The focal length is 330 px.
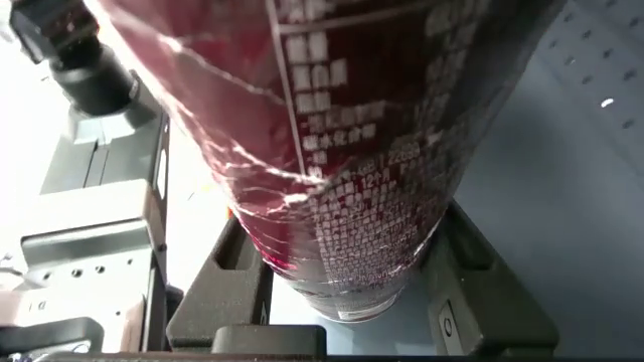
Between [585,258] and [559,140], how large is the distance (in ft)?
0.339

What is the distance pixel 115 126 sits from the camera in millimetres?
434

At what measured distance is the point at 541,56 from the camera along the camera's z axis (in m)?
0.320

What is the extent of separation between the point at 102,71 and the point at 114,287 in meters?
0.259

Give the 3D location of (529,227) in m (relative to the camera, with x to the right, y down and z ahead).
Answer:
(0.148, 0.033, 0.231)

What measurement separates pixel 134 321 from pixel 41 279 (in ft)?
0.421

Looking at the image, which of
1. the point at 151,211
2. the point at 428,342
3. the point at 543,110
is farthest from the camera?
the point at 151,211

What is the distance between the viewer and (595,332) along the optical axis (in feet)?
0.639

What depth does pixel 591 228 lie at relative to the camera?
0.229 m

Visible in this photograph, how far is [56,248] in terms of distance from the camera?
36.0 centimetres

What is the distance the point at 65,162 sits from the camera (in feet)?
1.345

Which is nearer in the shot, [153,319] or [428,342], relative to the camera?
[428,342]

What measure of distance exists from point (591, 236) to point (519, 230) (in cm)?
4.8

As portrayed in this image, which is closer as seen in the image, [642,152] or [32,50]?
[642,152]

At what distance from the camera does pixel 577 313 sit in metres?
0.201

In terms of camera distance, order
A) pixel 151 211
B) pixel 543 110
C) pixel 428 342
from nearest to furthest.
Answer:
1. pixel 428 342
2. pixel 543 110
3. pixel 151 211

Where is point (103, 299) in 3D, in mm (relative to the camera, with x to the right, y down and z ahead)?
(-223, 122, 335)

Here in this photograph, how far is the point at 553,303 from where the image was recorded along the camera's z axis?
20.4 centimetres

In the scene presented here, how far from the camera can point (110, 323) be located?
12.44 inches

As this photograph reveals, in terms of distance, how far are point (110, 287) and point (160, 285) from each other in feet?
0.162

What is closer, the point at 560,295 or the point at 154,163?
the point at 560,295

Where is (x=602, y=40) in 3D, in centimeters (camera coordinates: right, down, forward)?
(22.7, -11.3, 26.2)

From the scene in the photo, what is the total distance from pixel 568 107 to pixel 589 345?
0.657 ft
